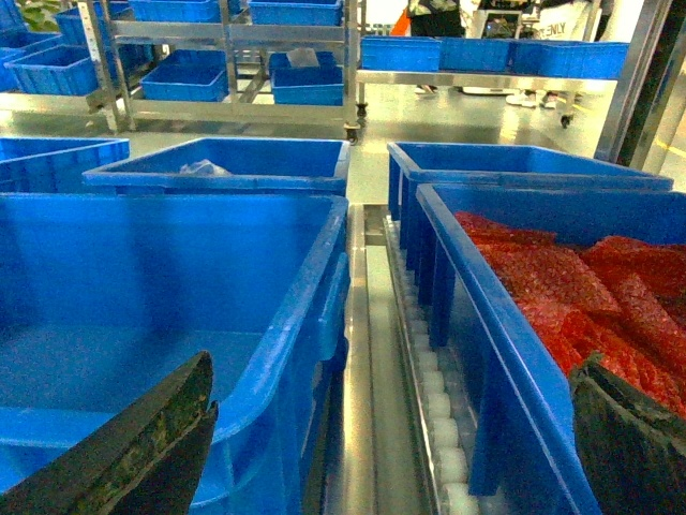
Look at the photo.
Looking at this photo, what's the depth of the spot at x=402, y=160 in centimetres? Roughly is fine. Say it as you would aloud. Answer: seventy centimetres
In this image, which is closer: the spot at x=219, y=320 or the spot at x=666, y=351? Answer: the spot at x=666, y=351
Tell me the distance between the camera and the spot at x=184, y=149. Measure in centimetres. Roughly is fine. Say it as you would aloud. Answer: eighty-nine centimetres
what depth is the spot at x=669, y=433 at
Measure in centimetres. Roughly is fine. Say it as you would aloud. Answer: seven centimetres
